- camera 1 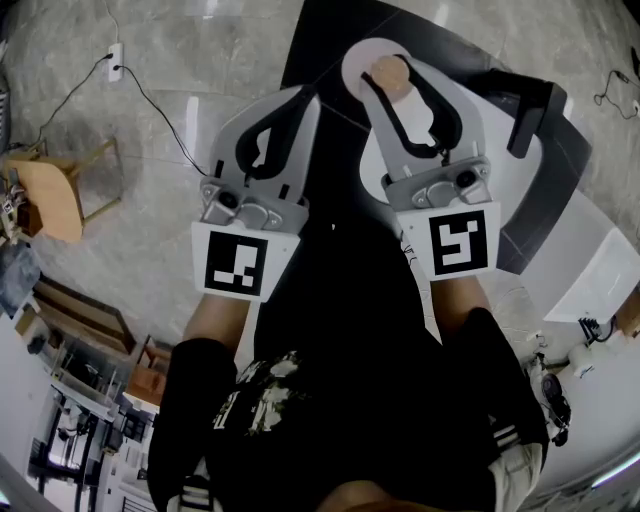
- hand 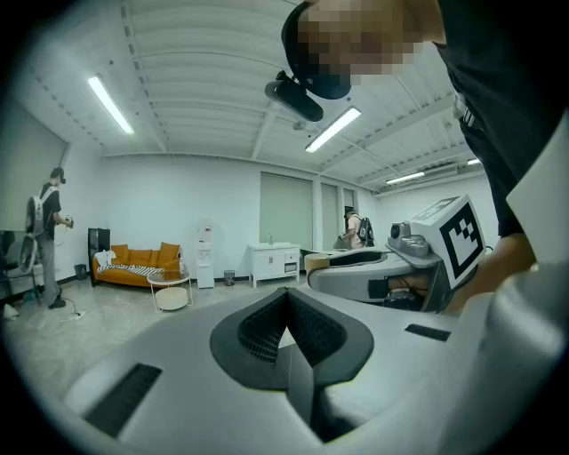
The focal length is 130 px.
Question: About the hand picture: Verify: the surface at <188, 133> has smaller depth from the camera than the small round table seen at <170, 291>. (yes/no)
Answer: no

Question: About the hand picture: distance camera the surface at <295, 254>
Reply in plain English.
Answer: Somewhere near 3.09 m.

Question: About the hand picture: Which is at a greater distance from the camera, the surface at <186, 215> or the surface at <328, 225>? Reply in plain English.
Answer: It's the surface at <328, 225>.

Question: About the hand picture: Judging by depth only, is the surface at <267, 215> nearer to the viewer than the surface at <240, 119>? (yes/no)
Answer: no

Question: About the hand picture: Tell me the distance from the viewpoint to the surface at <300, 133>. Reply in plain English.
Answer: I'd say 2.48 m.

